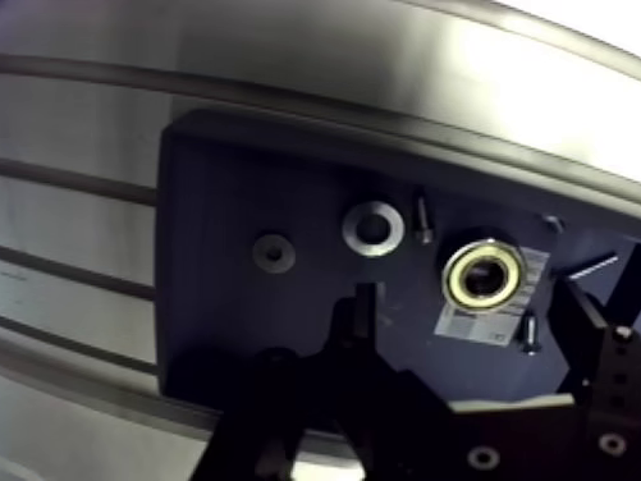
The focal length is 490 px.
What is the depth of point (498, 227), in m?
0.190
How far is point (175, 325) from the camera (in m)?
0.198
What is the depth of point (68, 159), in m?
0.180
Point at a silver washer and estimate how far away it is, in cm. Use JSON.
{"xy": [375, 207], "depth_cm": 18.3}
